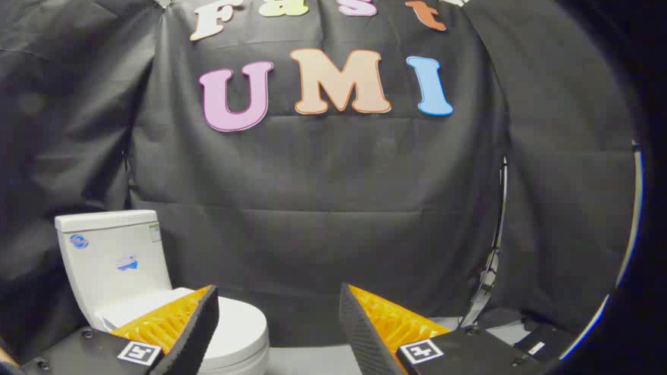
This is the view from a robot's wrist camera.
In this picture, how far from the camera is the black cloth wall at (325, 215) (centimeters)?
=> About 79.9 cm.
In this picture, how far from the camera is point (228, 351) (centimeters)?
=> About 33.4 cm.
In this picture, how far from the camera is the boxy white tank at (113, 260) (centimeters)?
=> About 44.1 cm.
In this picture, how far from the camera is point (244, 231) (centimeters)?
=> About 79.8 cm.
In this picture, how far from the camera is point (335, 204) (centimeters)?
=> About 80.0 cm.
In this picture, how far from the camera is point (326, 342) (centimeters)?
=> About 81.7 cm.
